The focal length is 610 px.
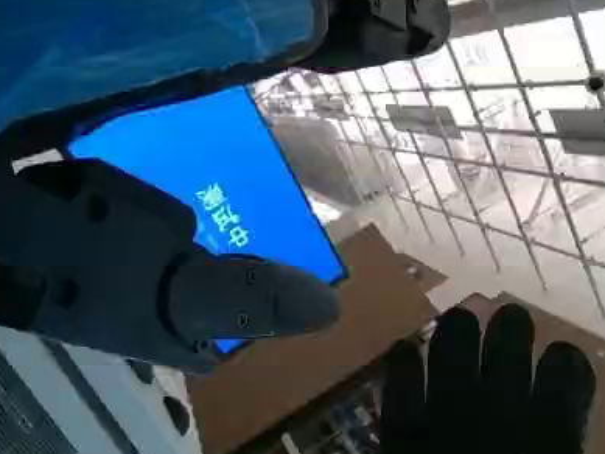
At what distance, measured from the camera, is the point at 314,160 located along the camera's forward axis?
5.28 metres

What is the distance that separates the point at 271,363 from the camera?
2.97 meters

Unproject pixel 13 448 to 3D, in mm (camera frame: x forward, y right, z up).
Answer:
(1049, -488, -375)

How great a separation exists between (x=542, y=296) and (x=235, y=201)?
11.345 ft

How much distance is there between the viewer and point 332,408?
2.94 m

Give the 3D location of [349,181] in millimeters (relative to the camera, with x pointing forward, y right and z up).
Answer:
(5423, 419, 409)

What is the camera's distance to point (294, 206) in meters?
1.04

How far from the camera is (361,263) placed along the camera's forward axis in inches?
129.49

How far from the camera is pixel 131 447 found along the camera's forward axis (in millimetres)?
967

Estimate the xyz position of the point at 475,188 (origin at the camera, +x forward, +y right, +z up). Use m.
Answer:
(4.781, 1.370, 0.303)

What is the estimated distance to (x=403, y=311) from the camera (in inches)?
122.86

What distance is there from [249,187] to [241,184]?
0.046ft

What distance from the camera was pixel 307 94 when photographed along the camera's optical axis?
515.3 centimetres

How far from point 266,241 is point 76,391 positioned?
1.207 feet

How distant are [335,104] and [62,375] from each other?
4562 mm

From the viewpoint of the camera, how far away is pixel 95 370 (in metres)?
0.91
